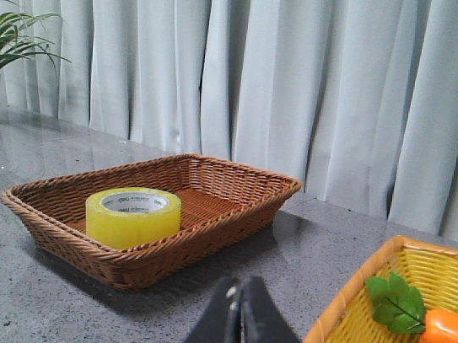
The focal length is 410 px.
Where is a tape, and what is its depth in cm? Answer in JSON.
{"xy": [125, 218], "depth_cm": 44.5}
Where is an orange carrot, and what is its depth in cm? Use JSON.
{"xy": [455, 340], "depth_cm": 33.0}
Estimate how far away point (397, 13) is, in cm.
59.2
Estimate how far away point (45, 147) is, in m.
0.951
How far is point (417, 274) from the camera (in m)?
0.429
